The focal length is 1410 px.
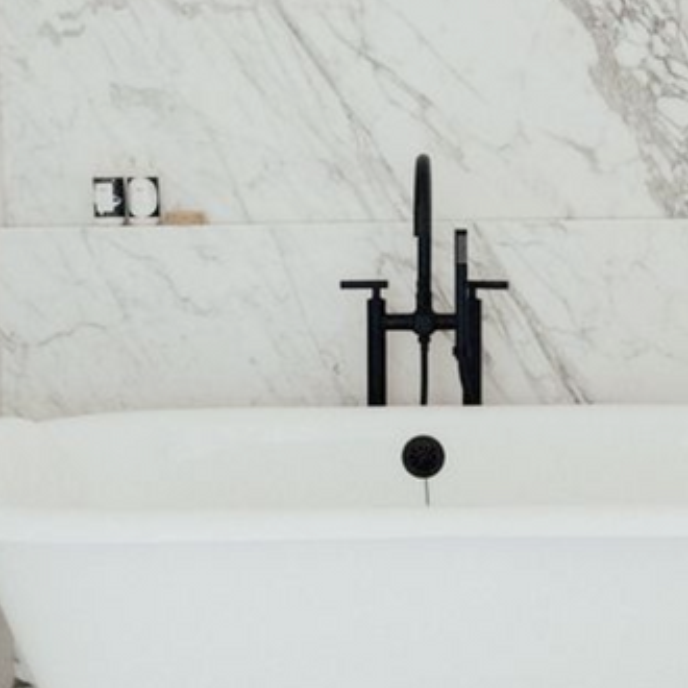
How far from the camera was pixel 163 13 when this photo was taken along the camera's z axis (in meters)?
2.68

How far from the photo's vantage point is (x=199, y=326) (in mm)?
2691

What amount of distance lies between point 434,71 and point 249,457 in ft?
2.68

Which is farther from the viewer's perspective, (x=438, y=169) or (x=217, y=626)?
(x=438, y=169)

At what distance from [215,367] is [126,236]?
0.30m

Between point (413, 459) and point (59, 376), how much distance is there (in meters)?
0.74

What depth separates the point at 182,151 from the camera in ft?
8.92

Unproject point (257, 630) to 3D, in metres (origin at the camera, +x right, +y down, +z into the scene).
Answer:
(-0.11, 0.37, 1.87)

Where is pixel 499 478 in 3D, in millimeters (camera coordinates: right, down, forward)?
(269, 232, 2436)

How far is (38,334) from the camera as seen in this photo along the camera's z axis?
2.72 metres

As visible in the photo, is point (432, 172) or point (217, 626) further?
point (432, 172)

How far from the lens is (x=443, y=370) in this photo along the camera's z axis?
2.68 meters

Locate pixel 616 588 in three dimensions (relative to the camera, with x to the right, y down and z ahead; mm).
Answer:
(352, 317, 1821)

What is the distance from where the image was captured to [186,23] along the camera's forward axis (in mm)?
2681

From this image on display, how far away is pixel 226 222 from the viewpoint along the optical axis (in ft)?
8.95

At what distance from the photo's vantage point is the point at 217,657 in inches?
74.8

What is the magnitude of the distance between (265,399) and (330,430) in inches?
11.8

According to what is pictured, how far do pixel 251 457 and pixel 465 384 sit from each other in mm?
401

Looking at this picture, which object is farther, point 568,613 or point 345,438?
point 345,438

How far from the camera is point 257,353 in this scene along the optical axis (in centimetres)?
269

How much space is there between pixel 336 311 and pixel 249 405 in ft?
0.81
